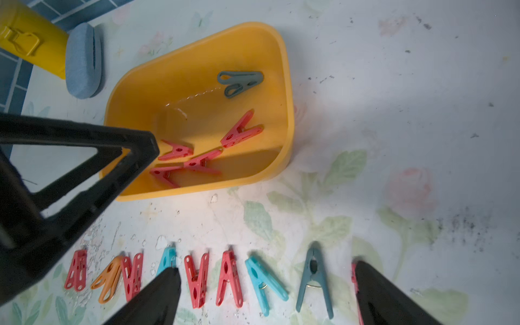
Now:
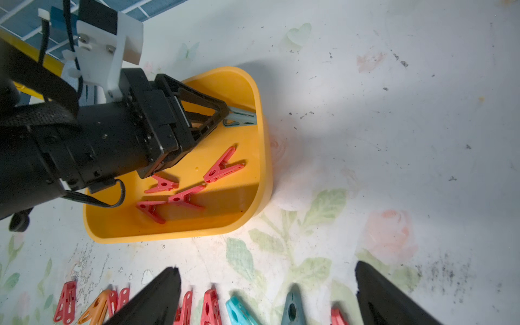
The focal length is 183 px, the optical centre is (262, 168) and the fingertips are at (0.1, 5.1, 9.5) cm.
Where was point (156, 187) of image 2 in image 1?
[170, 153]
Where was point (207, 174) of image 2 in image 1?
[225, 138]
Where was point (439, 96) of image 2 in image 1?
[462, 56]
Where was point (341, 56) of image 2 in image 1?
[362, 21]
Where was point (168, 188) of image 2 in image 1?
[183, 153]
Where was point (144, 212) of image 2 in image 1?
[158, 178]
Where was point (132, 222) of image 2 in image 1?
[145, 186]
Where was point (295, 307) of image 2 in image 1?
[316, 261]
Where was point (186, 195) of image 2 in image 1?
[202, 160]
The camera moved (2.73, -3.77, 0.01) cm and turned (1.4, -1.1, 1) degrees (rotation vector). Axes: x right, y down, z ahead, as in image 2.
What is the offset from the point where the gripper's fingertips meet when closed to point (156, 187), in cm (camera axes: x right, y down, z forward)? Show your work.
In image 1: (170, 153)
Lens distortion: small, but non-square pixels can throw off triangulation
Estimated depth ≈ 26.9 cm
Right of the camera ≈ -15.7 cm
Down from the camera ≈ 2.5 cm
Offset = (right, down, depth) - fingertips = (-15.7, 2.5, 26.9) - (0.1, 5.1, 9.5) = (-15.8, -2.6, 17.4) cm
Between the fingers? no
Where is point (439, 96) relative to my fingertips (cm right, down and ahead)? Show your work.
In image 1: (462, 56)
Lens distortion: small, but non-square pixels can throw off triangulation
Estimated depth ≈ 19.0 cm
Right of the camera ≈ 18.4 cm
Down from the camera ≈ -7.1 cm
Offset = (right, down, depth) - fingertips = (18.4, -7.1, 19.0) - (0.1, 5.1, 9.5) = (18.3, -12.2, 9.5) cm
Between the fingers? no
